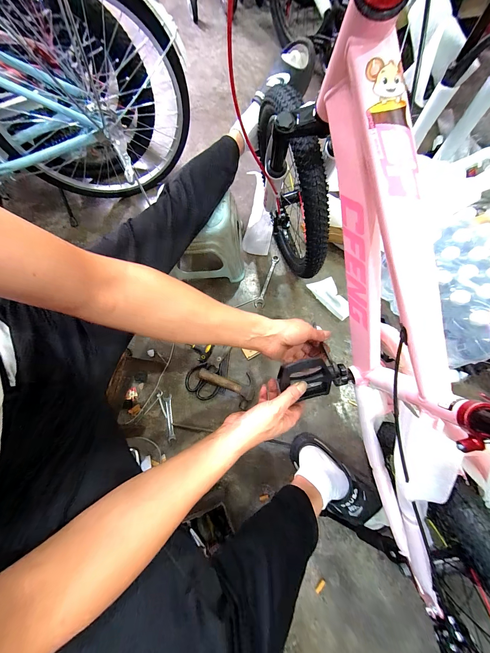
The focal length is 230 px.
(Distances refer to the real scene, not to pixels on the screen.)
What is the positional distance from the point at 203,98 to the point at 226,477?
1632 mm

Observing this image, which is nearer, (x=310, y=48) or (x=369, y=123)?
(x=369, y=123)

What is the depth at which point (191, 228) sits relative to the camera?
1.835 feet

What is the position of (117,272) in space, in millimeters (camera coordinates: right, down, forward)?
(-158, -67, 288)

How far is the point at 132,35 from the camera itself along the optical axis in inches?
25.24

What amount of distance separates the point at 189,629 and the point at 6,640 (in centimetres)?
15.9

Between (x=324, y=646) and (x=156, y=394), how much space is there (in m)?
0.727

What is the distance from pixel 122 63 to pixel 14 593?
1209 millimetres

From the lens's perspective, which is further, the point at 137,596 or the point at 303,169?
the point at 303,169

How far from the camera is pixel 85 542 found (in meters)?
0.235

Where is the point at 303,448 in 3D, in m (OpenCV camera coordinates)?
(0.153, 0.323, 0.611)

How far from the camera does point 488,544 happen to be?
0.259m

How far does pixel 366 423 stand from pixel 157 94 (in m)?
1.665

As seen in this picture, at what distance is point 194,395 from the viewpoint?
2.380 ft

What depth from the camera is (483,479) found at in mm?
308

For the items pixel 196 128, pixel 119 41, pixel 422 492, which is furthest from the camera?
pixel 196 128

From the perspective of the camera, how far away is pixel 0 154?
0.671 metres

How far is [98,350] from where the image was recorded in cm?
39.9

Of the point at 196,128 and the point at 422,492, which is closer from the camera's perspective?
the point at 422,492

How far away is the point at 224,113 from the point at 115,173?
63.6cm

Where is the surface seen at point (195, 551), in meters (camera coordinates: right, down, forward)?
(-0.067, 0.306, 0.315)

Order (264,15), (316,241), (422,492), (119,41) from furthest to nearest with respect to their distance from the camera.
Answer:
(264,15)
(119,41)
(316,241)
(422,492)

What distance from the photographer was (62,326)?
0.365 metres
